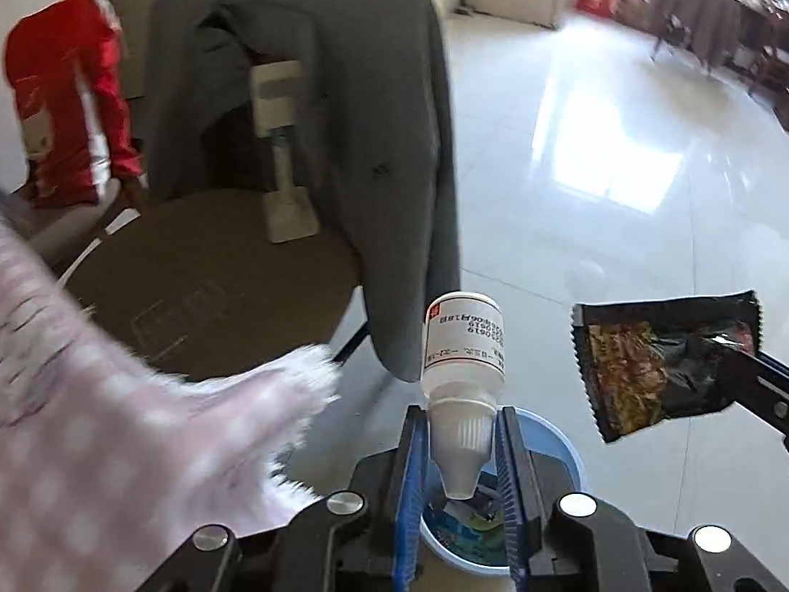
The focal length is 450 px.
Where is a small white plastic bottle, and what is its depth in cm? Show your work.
Pixel: (464, 322)
Opposite edges: (463, 291), (463, 498)
Apparent span = 498 - 291 = 207 px
Real span ≈ 6.0 cm
Depth = focal length × real span / apparent span = 450 × 6.0 / 207 = 13.0 cm
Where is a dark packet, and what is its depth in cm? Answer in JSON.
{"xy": [648, 358], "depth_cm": 16.0}
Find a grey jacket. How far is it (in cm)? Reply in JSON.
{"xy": [348, 9], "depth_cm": 37.3}
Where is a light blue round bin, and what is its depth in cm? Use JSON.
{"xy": [540, 436], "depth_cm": 62.6}
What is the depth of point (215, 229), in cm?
57.8
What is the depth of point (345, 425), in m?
0.844
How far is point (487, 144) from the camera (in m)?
1.535
